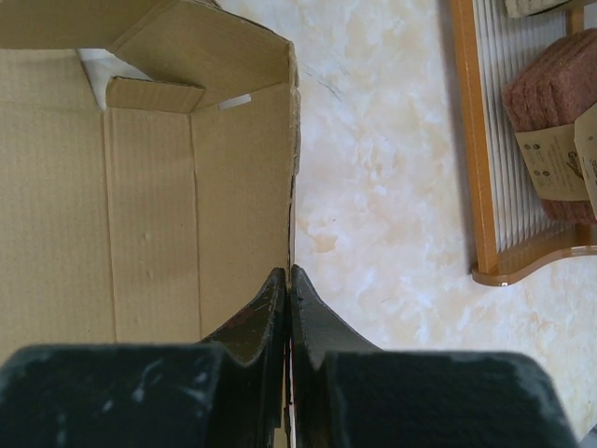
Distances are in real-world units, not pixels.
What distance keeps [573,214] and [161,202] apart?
0.363 meters

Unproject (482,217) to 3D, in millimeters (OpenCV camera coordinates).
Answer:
(164, -9, 323)

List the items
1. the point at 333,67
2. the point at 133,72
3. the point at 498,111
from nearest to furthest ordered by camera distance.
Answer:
the point at 133,72, the point at 333,67, the point at 498,111

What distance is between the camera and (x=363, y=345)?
0.248 ft

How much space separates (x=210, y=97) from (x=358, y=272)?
172mm

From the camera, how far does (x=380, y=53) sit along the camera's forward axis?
0.282 meters

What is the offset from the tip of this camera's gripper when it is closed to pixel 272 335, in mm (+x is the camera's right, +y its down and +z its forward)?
(-2, 5, -63)

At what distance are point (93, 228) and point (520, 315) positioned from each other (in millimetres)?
433

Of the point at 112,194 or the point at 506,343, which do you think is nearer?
the point at 112,194

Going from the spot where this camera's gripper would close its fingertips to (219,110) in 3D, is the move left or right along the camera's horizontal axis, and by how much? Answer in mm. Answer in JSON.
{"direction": "left", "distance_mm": 40}

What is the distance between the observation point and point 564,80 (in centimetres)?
28.1

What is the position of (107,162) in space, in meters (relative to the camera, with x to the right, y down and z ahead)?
(-0.104, -0.035, 0.198)

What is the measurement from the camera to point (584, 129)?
0.294 metres

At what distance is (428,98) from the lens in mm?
310

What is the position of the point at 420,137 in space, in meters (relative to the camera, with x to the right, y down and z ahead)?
(0.104, -0.076, 0.310)

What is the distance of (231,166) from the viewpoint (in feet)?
0.662

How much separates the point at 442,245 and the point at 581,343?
0.319 meters

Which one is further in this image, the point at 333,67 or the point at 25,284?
the point at 333,67

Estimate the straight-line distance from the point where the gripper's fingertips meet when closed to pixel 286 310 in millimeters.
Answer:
43

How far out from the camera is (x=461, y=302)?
0.358 metres

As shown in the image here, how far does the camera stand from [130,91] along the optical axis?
19.1cm

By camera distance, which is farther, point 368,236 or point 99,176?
point 368,236

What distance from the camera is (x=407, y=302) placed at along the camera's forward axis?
0.324 meters

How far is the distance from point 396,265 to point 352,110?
13.4 centimetres

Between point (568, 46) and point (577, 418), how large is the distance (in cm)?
48.9

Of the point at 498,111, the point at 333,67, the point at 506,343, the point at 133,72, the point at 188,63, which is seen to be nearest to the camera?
the point at 188,63

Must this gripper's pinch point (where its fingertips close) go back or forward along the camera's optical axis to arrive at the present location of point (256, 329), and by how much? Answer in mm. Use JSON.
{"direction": "back", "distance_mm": 62}
